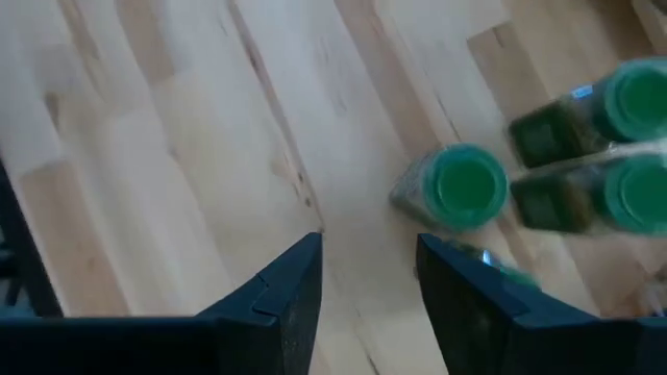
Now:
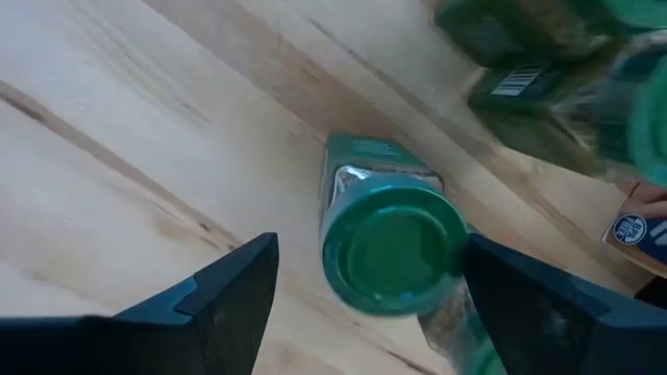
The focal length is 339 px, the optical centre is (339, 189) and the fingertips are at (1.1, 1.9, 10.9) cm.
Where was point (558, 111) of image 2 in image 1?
[570, 182]
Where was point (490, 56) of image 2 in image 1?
[536, 157]
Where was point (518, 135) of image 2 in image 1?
[539, 209]
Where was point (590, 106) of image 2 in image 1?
[586, 180]
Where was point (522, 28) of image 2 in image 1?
[563, 137]
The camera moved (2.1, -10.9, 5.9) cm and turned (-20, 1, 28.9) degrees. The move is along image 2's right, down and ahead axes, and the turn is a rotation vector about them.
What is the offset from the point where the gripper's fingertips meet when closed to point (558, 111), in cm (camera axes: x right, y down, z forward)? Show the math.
Match in image 1: (570, 182)
Lens distortion: small
Without the rotation = (570, 182) rotated by (20, -1, -28.9) degrees = (525, -65)
Shift in y = -65 − 111 = -176 px
Pixels from centre = -65 − 189 = -254 px
Depth = (focal length × move down − pixels from centre × move ahead) ÷ shift = (339 × (-10.9) − (-254) × 5.9) ÷ (-176) = (-3695.1 − (-1498.6)) ÷ (-176) = -2196.5 ÷ (-176) = 12.5 cm
Right of the camera = (x − centre x) × depth ÷ focal length = (558 − 339) × 12.5 ÷ 339 = 8.1 cm
Down from the camera = (y − centre y) × depth ÷ focal length = (111 − 189) × 12.5 ÷ 339 = -2.9 cm
Offset = (right, down, depth) − fingertips = (8.1, -2.9, 12.5) − (1.1, 1.9, 10.9) = (7.0, -4.8, 1.6) cm
Between the fingers? no
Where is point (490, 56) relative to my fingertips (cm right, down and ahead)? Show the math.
Match in image 1: (536, 157)
Lens distortion: small
Without the rotation = (536, 157) rotated by (20, -1, -28.9) degrees = (481, -75)
Shift in y = -75 − 56 = -131 px
Pixels from centre = -75 − 189 = -264 px
Depth = (focal length × move down − pixels from centre × move ahead) ÷ shift = (339 × (-10.9) − (-264) × 5.9) ÷ (-131) = (-3695.1 − (-1557.6)) ÷ (-131) = -2137.5 ÷ (-131) = 16.3 cm
Right of the camera = (x − centre x) × depth ÷ focal length = (490 − 339) × 16.3 ÷ 339 = 7.3 cm
Down from the camera = (y − centre y) × depth ÷ focal length = (56 − 189) × 16.3 ÷ 339 = -6.4 cm
Offset = (right, down, depth) − fingertips = (7.3, -6.4, 16.3) − (1.1, 1.9, 10.9) = (6.2, -8.3, 5.4) cm
Between the fingers? no
